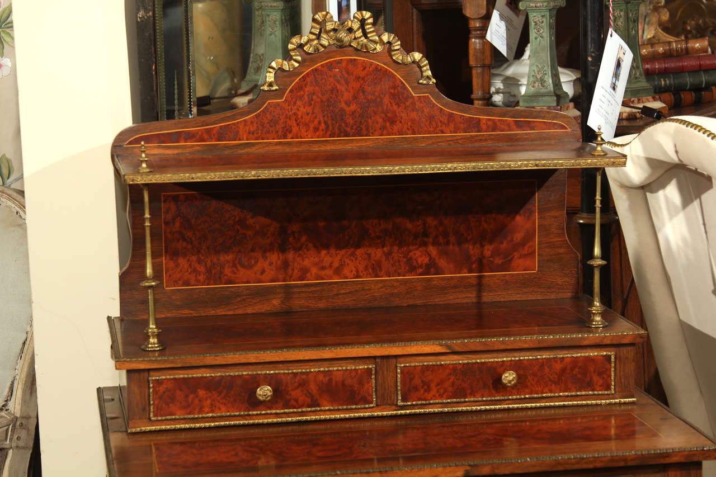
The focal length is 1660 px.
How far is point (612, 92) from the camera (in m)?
3.760
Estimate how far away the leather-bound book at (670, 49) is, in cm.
553.7
